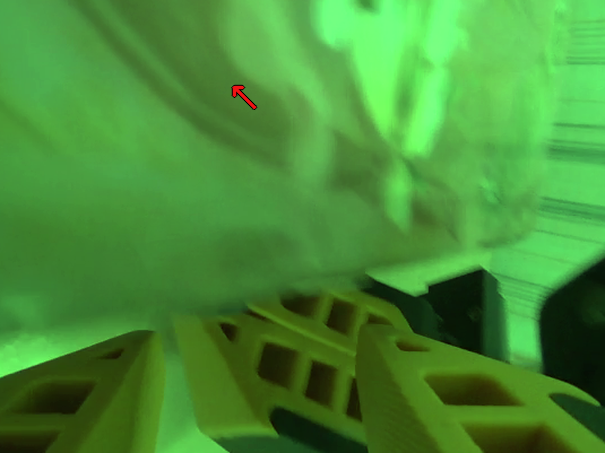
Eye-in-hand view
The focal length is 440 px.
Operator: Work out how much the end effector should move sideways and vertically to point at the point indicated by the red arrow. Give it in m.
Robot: 0.010 metres to the left, then 0.036 metres up.
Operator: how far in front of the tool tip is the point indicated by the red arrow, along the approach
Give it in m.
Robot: 0.085 metres.
